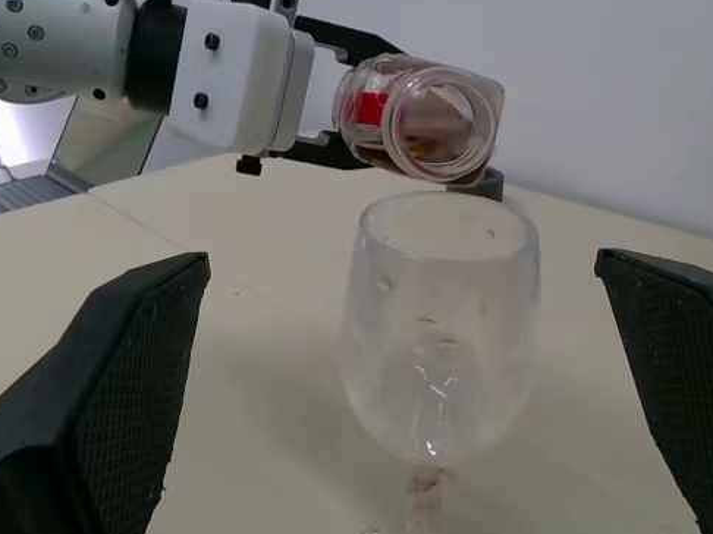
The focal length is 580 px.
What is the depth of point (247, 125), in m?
0.187
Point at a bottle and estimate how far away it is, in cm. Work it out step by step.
Position in the image: (420, 119)
Endpoints: (400, 173), (430, 61)
Apparent span = sqrt((430 - 400)^2 + (173 - 61)^2) = 116 px
Real span: about 4.2 cm
Depth = focal length * real span / apparent span = 580 * 4.2 / 116 = 21.0 cm
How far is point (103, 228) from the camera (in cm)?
59.6
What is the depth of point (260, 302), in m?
0.457
